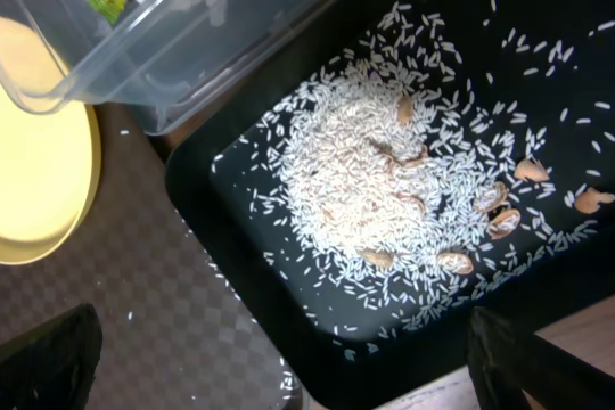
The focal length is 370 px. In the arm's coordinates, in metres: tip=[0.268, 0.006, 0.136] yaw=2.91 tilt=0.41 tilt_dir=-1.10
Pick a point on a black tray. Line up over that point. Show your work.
Black tray: at (575, 278)
Where the gripper would land: (341, 232)
Offset right in the image: about 0.120 m
Offset up in the image: about -0.014 m
Image right, in the arm's axes = (cos(yaw), sin(yaw)) = (cos(2.91), sin(2.91)) = (-0.973, 0.230)
Image up, in the arm's axes = (-sin(yaw), cos(yaw)) = (-0.230, -0.973)
Move = offset right * image right + offset up * image up = 0.120 * (-0.973, 0.230) + (-0.014) * (-0.230, -0.973) = (-0.114, 0.041) m
Target = tip + move = (0.268, 0.006) + (-0.114, 0.041) = (0.154, 0.047) m
Distance to move = sqrt((-0.114)^2 + 0.041^2) = 0.121 m
Lined up already (within 0.02 m)? 0.121 >= 0.02, so no
